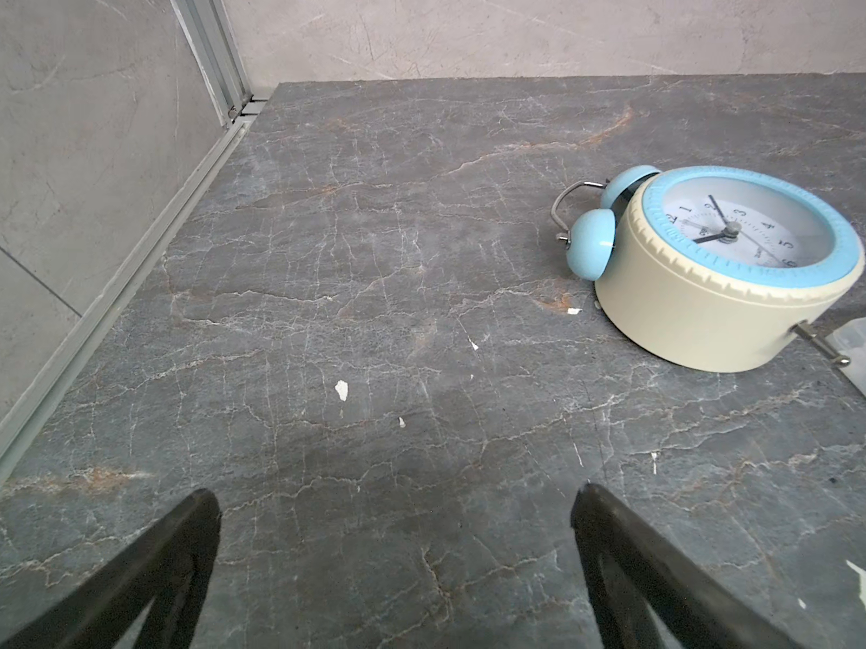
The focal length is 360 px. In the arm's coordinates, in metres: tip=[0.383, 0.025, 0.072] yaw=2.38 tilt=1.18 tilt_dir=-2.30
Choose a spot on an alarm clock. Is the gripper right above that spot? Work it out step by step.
Alarm clock: pixel (692, 314)
Spot straight below the gripper: (405, 558)
Error right in the picture: about 0.124 m
Error up in the picture: about 0.071 m
Picture right, in the arm's axes = (cos(yaw), sin(yaw)) = (cos(2.38), sin(2.38)) = (-0.724, 0.690)
Picture up, in the arm's axes = (-sin(yaw), cos(yaw)) = (-0.690, -0.724)
Move = error right * picture right + error up * picture up = 0.124 * (-0.724, 0.690) + 0.071 * (-0.690, -0.724) = (-0.139, 0.034) m
Goal = tip + move = (0.383, 0.025) + (-0.139, 0.034) = (0.244, 0.059) m
Length of the move = sqrt((-0.139)^2 + 0.034^2) = 0.143 m
Lined up (within 0.02 m)? 0.143 >= 0.02, so no
